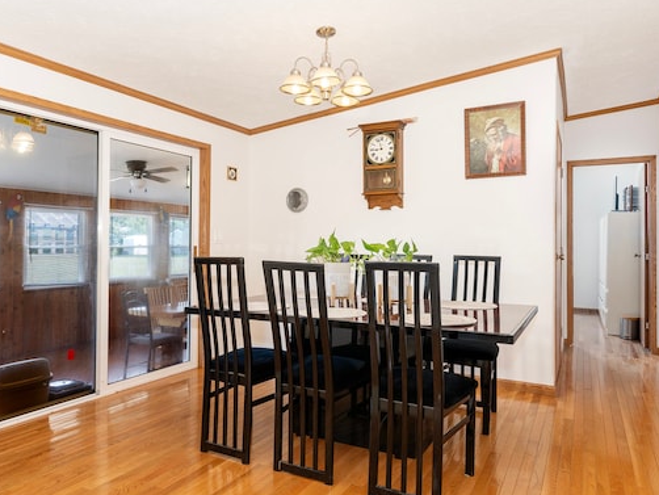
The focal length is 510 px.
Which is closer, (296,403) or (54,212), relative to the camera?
(296,403)

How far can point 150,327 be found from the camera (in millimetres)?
4286

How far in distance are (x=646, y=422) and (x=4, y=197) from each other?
431 centimetres

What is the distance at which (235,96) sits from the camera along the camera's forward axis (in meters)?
4.26

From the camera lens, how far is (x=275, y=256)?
5.14 meters

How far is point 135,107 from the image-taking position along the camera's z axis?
13.0 ft

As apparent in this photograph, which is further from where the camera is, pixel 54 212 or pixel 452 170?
pixel 452 170

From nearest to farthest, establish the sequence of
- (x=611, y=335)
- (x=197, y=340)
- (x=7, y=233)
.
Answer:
(x=7, y=233), (x=197, y=340), (x=611, y=335)

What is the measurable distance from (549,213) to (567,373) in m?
1.55

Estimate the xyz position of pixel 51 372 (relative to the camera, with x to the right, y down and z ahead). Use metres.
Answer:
(-1.91, 0.85, 3.59)

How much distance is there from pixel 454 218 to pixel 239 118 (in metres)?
2.24

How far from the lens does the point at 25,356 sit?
11.3 ft

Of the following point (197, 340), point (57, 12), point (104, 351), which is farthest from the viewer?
point (197, 340)

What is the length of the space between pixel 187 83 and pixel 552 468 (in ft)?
11.5

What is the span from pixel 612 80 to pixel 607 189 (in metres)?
3.87

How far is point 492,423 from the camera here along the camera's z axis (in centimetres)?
321

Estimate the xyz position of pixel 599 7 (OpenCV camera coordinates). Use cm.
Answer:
(169, -150, 306)

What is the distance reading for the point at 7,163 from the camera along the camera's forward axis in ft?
10.7

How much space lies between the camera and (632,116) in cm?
529

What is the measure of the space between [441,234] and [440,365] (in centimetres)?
234

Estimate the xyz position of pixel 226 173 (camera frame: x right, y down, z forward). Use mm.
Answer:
(-991, -715, 4928)

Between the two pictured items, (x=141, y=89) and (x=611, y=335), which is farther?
(x=611, y=335)

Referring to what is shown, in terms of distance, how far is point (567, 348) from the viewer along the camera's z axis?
5.47 metres
